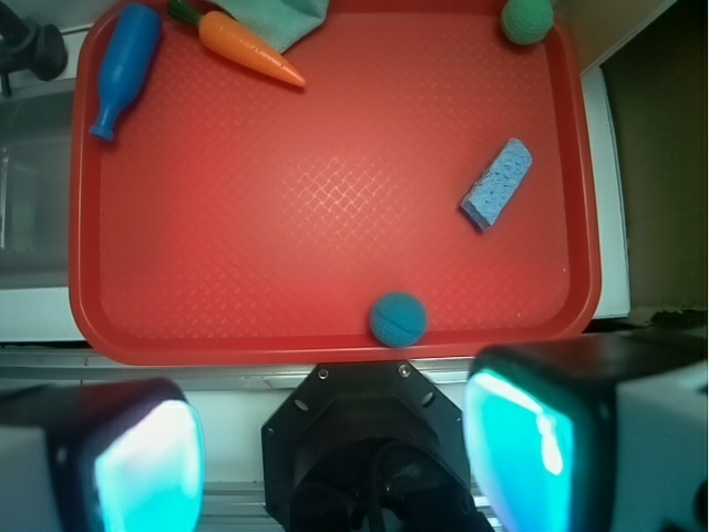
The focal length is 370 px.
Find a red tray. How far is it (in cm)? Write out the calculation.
Pixel: (334, 321)
Edge pixels: (71, 182), (592, 182)
Apparent size = 592 − 71 = 521 px
Real size ≈ 40.8 cm
Distance from the camera = focal length × real size ÷ apparent size = 370 × 40.8 ÷ 521 = 29.0 cm
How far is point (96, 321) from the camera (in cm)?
26.9
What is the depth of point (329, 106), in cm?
29.2
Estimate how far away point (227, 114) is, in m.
0.29
